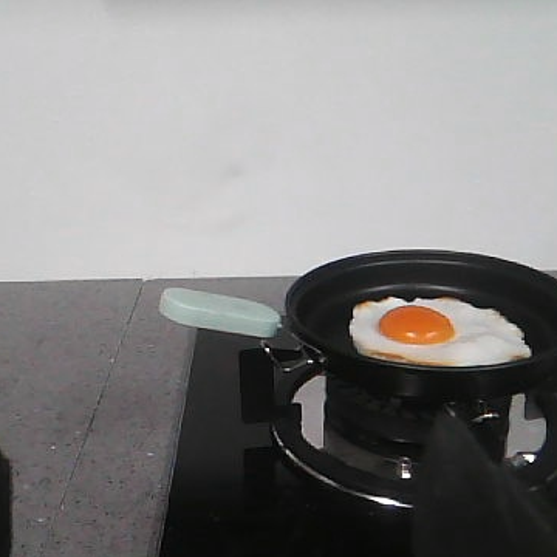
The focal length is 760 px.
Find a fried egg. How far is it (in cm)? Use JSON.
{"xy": [437, 330], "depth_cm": 43.2}
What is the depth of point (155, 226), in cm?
71.9
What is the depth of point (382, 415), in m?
0.431
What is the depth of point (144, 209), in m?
0.712
